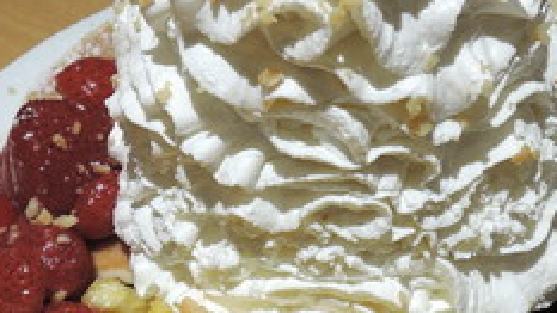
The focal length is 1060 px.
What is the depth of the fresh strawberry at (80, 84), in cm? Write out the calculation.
Edge pixels: (53, 80), (114, 80)
True size ≈ 1.7 cm
Size in the image = 114 − 53 = 61 px
Distance from the camera = focal length × true size ÷ size in the image = 1060 × 1.7 ÷ 61 = 29.5 cm
